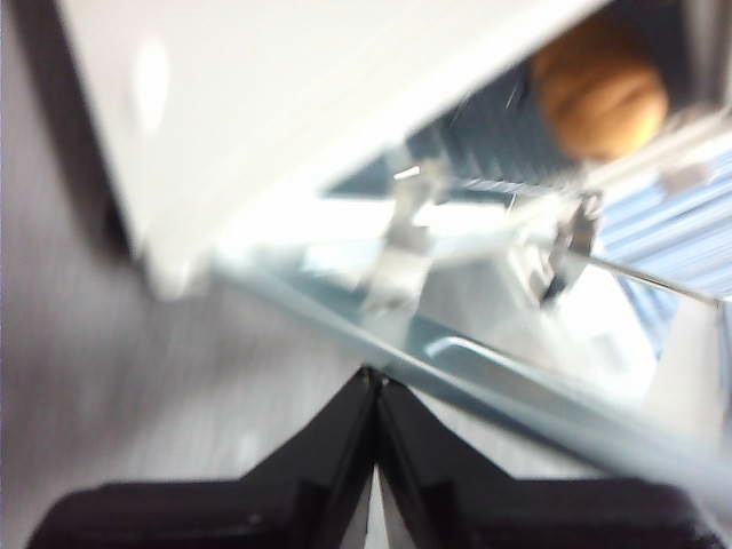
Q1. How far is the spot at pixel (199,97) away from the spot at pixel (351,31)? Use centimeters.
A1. 4.5 cm.

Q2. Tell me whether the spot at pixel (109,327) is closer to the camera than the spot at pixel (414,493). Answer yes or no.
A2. No.

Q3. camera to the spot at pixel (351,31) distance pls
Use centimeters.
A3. 10.6 cm.

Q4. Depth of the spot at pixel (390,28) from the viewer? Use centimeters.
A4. 10.2 cm.

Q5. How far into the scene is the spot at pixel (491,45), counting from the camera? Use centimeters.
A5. 9.8 cm.

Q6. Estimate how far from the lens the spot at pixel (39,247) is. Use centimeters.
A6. 17.2 cm.

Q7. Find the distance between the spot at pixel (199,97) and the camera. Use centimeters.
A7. 12.8 cm.

